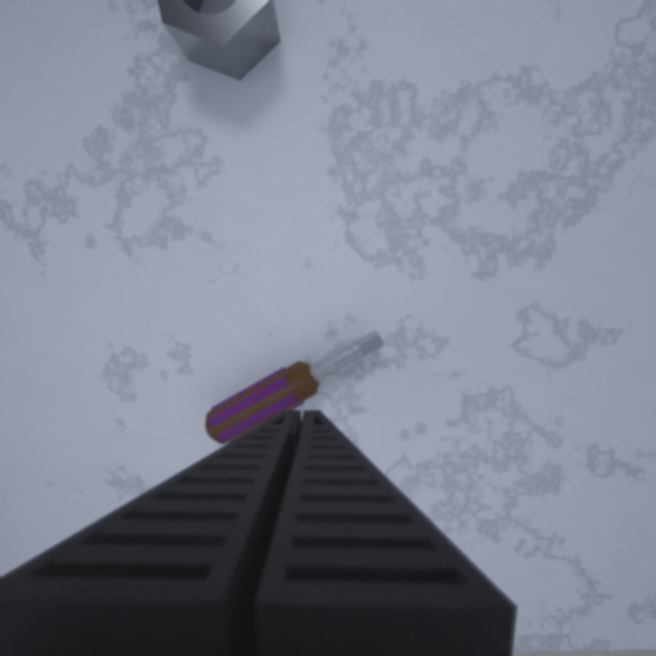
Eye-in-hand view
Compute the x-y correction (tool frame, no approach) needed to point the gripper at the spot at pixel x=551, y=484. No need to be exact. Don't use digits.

eleven centimetres right, five centimetres down

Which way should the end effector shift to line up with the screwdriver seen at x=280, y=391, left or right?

left

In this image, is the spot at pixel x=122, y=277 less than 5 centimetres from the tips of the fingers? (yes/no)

no

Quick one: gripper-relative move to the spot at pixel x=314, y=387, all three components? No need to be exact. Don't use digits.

zero centimetres right, zero centimetres up, four centimetres forward

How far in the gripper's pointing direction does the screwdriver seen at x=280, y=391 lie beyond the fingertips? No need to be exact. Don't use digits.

four centimetres

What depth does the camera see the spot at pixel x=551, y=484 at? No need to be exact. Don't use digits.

sixteen centimetres

